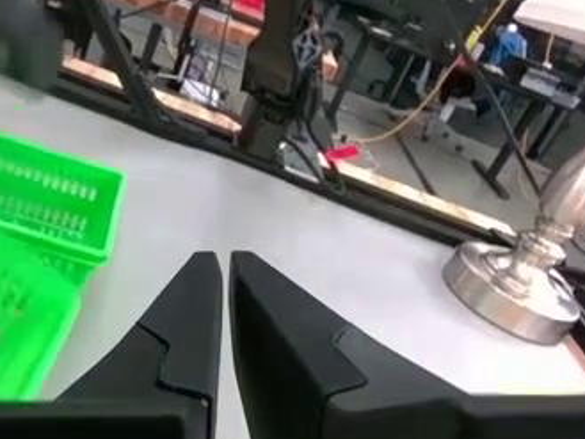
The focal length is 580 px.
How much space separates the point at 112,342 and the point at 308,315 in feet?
0.98

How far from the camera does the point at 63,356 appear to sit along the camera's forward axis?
1.050 feet

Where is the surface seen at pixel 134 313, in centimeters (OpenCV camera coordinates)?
(-10.6, 6.3, 38.0)

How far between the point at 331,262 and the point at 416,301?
0.08m

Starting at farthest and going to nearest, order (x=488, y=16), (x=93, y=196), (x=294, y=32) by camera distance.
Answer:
1. (x=488, y=16)
2. (x=294, y=32)
3. (x=93, y=196)

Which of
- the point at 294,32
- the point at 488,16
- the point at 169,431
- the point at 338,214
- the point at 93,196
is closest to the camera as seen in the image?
the point at 169,431

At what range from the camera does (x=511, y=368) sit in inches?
20.89

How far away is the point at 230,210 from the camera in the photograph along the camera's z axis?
0.57m

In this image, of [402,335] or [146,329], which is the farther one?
[402,335]

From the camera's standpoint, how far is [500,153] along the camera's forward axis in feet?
13.08

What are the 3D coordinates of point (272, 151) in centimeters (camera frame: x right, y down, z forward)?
(-2.5, -7.8, 67.8)

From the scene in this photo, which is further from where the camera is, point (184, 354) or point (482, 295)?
point (482, 295)

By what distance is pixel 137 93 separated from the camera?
644mm

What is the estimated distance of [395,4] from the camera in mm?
3565

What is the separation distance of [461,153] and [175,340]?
164.48 inches

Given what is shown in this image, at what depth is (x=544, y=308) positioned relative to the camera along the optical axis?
58.8 cm

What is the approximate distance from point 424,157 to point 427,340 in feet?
11.46

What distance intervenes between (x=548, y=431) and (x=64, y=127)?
60.5 centimetres

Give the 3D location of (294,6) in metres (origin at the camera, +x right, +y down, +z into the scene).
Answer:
(0.001, -0.206, 0.560)

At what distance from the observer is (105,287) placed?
0.39 metres

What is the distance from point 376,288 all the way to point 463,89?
347.7cm

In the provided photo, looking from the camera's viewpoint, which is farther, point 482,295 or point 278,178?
point 278,178

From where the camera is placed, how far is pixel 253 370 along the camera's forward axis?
8.6cm
